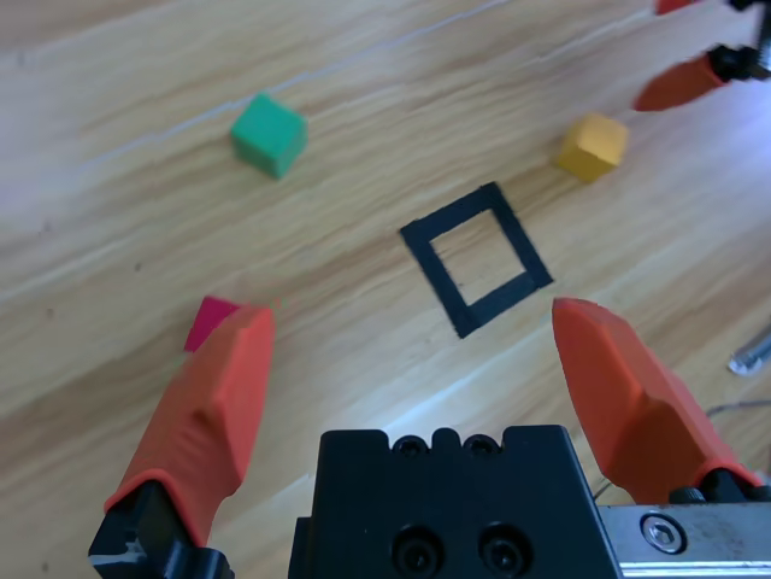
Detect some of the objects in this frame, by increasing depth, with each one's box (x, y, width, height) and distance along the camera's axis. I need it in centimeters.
1. green cube: [231, 93, 76, 86], 34.3 cm
2. black square tape outline: [400, 183, 153, 156], 39.3 cm
3. yellow cube: [555, 113, 74, 69], 39.6 cm

